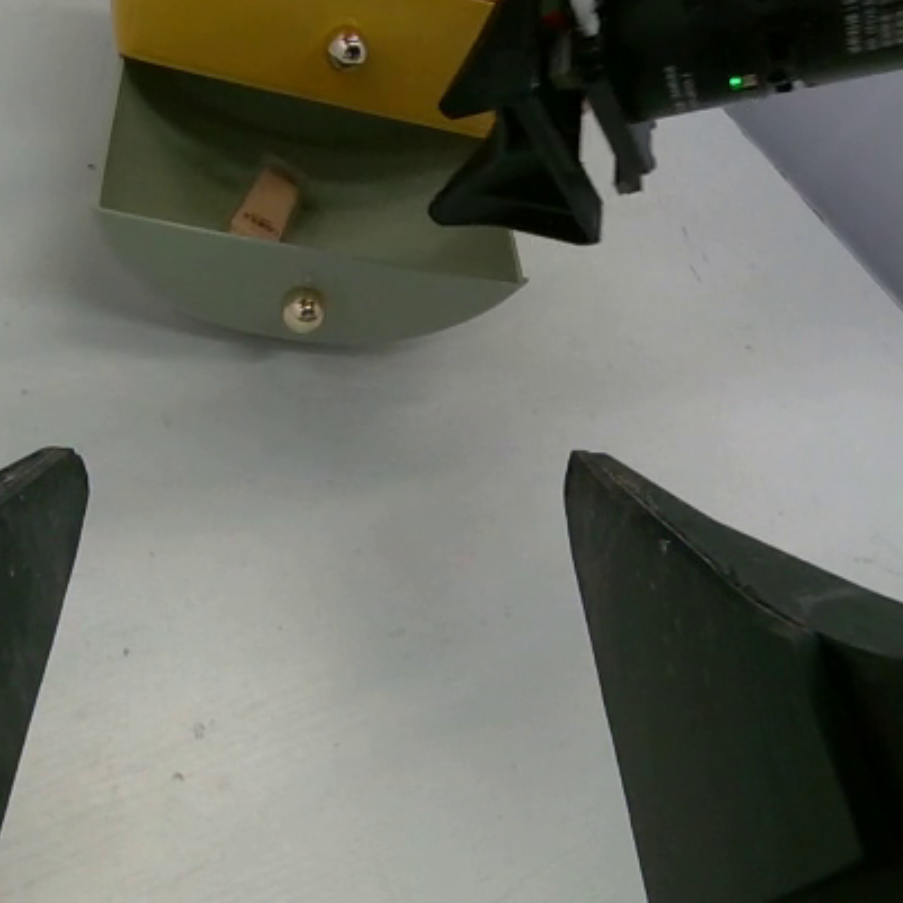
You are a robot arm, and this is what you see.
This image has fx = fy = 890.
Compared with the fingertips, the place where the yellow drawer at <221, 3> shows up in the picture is higher.
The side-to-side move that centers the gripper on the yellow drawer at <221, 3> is 0.061 m to the left.
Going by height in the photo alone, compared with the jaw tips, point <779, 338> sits higher.
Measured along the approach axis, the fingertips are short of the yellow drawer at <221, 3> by 0.327 m.
